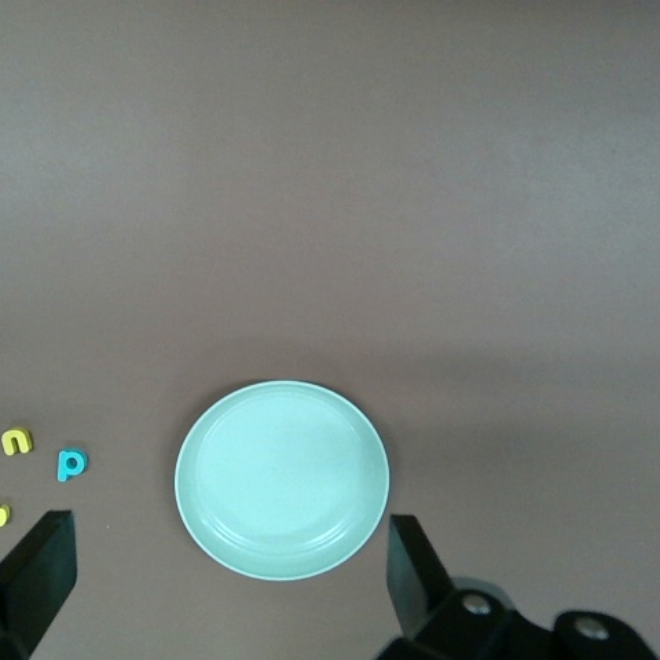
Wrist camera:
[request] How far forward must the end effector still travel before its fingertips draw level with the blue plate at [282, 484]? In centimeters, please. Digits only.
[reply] 33.7
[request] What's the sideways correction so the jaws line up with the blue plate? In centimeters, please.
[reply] 2.5 to the right
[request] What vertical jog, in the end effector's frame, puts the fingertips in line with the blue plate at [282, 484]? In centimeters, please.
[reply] 12.7 down
